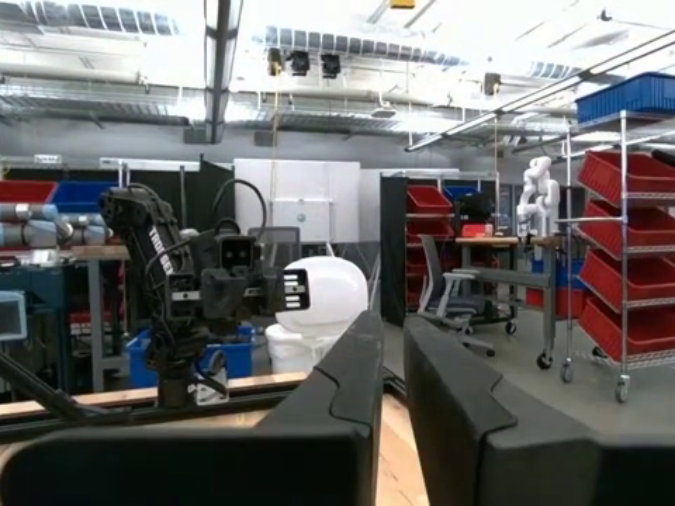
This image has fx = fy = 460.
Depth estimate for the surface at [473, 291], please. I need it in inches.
160.4 inches or so.
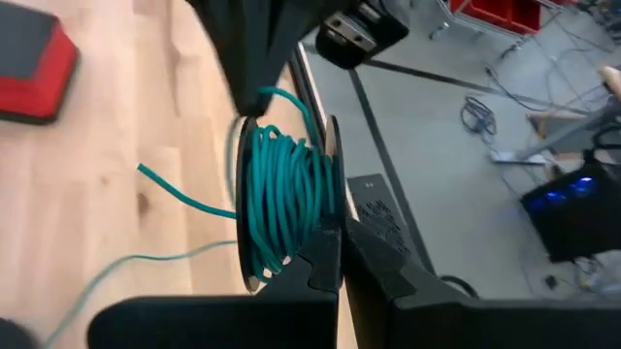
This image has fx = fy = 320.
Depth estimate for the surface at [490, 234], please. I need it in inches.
70.7 inches or so.
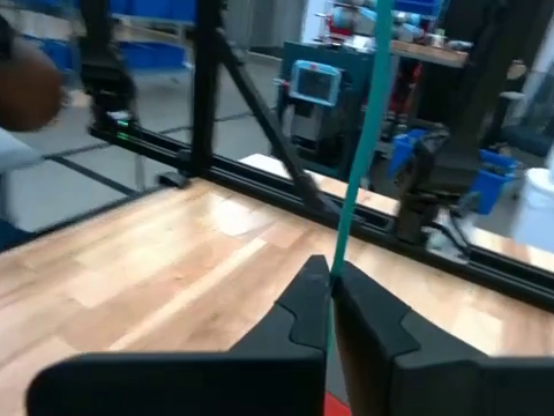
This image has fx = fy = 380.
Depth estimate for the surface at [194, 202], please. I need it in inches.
22.3 inches or so.
